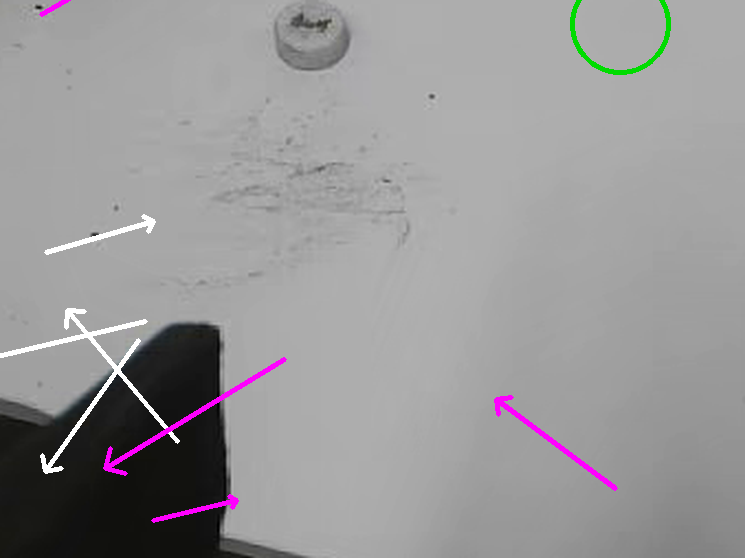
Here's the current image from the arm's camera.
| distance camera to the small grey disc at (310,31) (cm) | 44.6 |
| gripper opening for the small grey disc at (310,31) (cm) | 3.1 |
